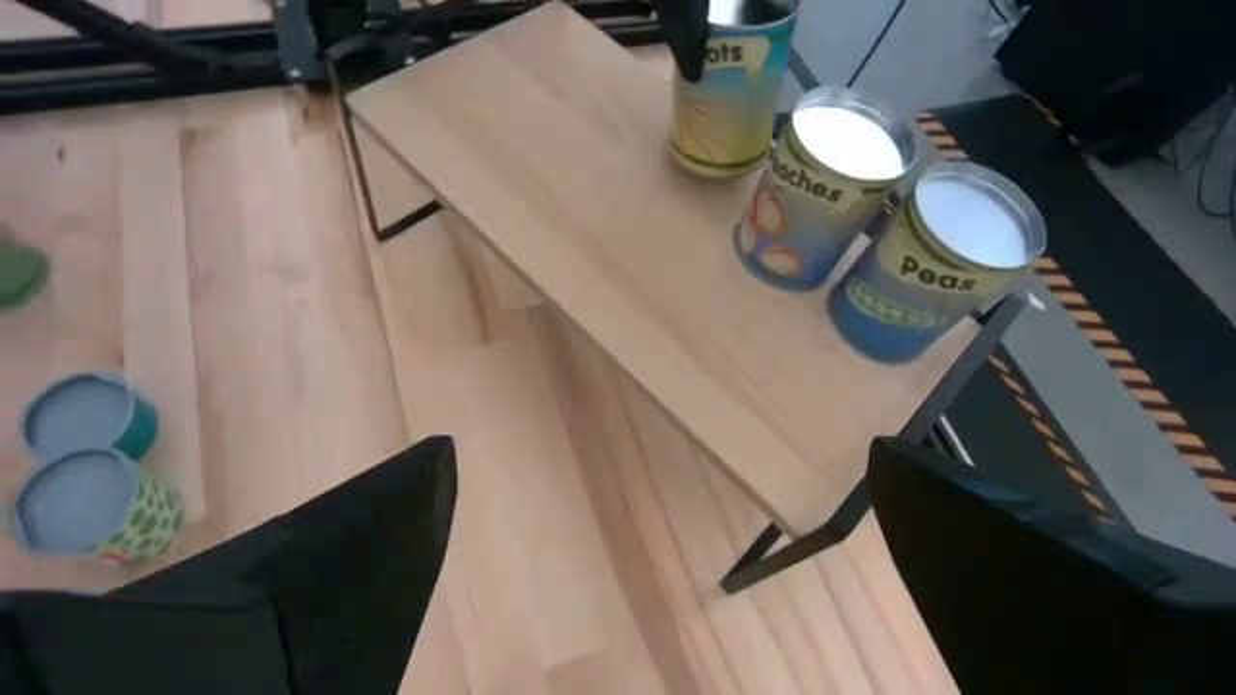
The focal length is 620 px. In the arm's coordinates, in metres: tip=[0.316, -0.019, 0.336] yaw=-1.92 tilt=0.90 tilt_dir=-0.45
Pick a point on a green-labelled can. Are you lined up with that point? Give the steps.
Green-labelled can: pixel (727, 103)
Going straight down, the gripper lands at: (563, 652)
Offset right in the image ≈ 0.074 m
Offset up in the image ≈ 0.274 m
Image right, in the arm's axes = (cos(yaw), sin(yaw)) = (cos(-1.92), sin(-1.92)) = (-0.342, -0.940)
Image up, in the arm's axes = (-sin(yaw), cos(yaw)) = (0.940, -0.342)
Move = offset right × image right + offset up × image up = 0.074 × (-0.342, -0.940) + 0.274 × (0.940, -0.342) = (0.232, -0.163) m
New position = tip + move = (0.316, -0.019) + (0.232, -0.163) = (0.548, -0.182) m
Distance to move = √(0.232² + (-0.163)²) = 0.284 m
Lined up (within 0.02 m)? 0.284 ≥ 0.02, so no
